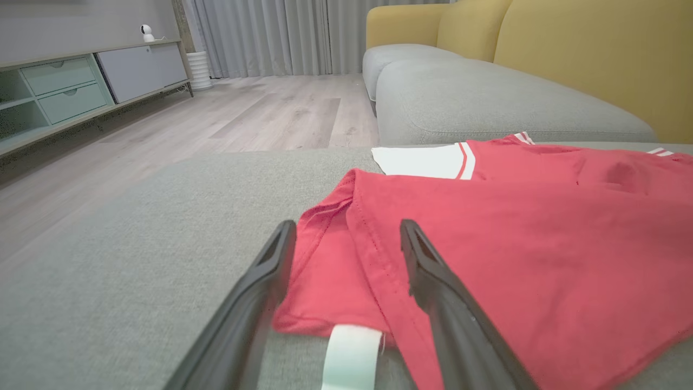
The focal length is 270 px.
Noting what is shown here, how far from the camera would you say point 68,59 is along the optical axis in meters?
1.362

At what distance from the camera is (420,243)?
0.093m

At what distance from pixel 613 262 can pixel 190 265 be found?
289 millimetres

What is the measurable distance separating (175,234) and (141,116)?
246.3 centimetres

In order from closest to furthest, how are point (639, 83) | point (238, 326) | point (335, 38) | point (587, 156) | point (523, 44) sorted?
point (238, 326) < point (587, 156) < point (639, 83) < point (523, 44) < point (335, 38)

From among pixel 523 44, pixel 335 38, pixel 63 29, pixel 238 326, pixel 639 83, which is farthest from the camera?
pixel 335 38

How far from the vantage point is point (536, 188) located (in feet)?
0.627

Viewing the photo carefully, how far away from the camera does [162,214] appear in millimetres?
265

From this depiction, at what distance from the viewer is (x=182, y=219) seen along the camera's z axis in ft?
0.827

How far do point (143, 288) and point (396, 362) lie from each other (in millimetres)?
180

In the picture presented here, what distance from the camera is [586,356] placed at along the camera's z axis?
12.0 cm

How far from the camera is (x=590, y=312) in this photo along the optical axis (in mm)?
136

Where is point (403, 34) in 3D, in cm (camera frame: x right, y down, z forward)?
(50.6, -159.0, 235.9)

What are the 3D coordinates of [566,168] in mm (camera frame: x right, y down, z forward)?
(223, -42, 262)

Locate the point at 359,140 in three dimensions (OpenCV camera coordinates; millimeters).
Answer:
(64, -367, 1405)

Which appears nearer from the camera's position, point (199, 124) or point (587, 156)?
point (587, 156)

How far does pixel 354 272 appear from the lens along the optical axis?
0.181 metres

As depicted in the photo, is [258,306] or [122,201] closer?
[258,306]

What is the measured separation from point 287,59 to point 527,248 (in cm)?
374.2

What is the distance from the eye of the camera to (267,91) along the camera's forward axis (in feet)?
8.540

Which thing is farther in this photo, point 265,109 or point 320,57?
point 320,57

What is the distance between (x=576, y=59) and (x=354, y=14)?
112.08 inches

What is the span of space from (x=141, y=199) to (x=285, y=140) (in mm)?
1217
